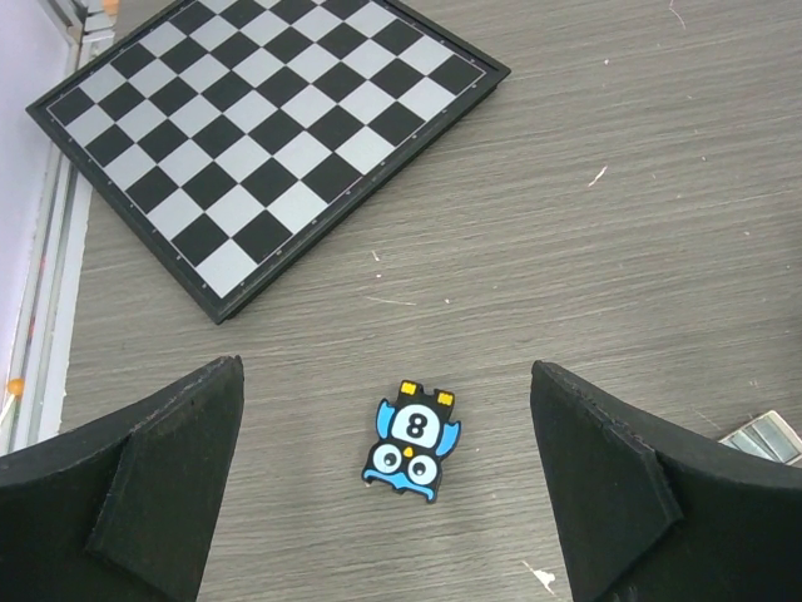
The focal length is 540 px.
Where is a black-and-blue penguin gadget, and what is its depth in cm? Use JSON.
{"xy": [419, 433], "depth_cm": 34.0}
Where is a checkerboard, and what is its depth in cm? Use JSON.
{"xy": [237, 124], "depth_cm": 45.7}
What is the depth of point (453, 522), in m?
0.334
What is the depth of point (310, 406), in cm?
37.3
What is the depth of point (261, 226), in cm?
41.2
